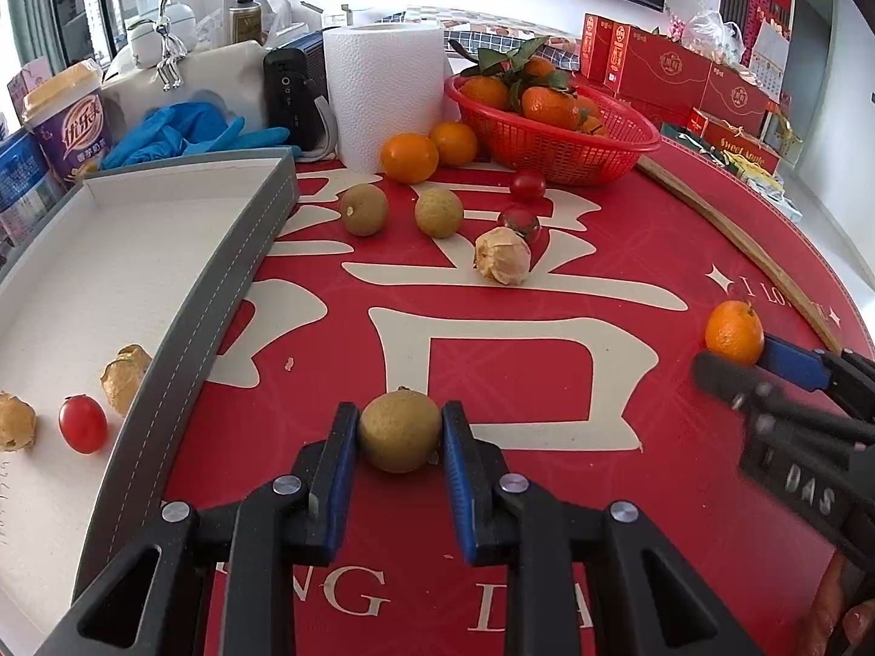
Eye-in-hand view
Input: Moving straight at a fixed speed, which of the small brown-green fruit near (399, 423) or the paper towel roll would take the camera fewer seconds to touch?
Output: the small brown-green fruit
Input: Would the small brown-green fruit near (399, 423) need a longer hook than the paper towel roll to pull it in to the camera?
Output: no
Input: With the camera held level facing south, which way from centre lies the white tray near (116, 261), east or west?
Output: east
